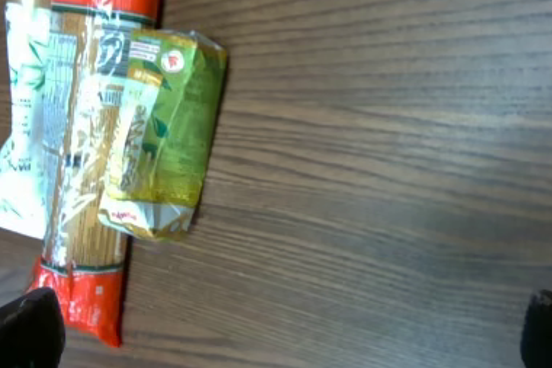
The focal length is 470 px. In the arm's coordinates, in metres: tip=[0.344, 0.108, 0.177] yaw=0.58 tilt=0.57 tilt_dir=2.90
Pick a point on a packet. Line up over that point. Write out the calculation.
Packet: pixel (159, 153)
Where the gripper would land: (426, 199)
Gap right in the image ~ -0.160 m
Gap up in the image ~ 0.024 m
Image right, in the arm's axes = (cos(yaw), sin(yaw)) = (cos(0.58), sin(0.58)) = (0.836, 0.548)
Image up, in the arm's axes = (-sin(yaw), cos(yaw)) = (-0.548, 0.836)
Move = gap right * image right + gap up * image up = -0.160 * (0.836, 0.548) + 0.024 * (-0.548, 0.836) = (-0.147, -0.068) m
Target = tip + move = (0.344, 0.108) + (-0.147, -0.068) = (0.197, 0.040) m
Distance to move = sqrt((-0.147)**2 + (-0.068)**2) = 0.162 m
Lined up before moving (within 0.02 m)? 0.162 >= 0.02, so no
